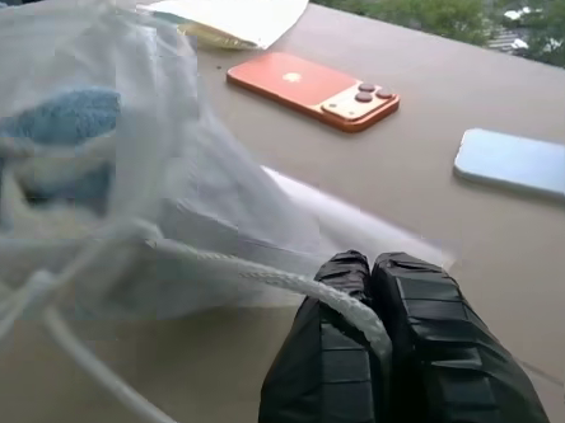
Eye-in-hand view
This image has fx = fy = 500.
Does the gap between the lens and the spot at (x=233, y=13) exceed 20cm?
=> yes
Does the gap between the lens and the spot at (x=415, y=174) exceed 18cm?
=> yes
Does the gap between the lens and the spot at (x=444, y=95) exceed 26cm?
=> yes
